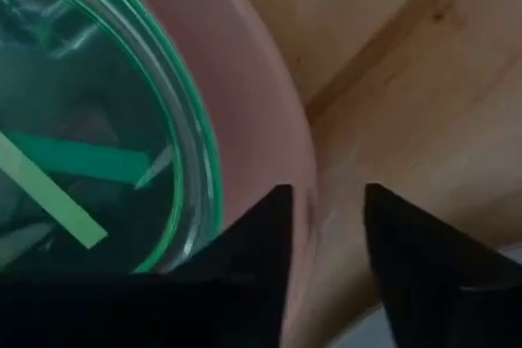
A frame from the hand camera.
Cutting the print down the middle and keeping only the left piece, would you still have most of the green-rimmed plate at column 60, row 135?
yes
Which way should the camera pan to bring the green-rimmed plate at column 60, row 135 to the centre of the view, right or left?
left
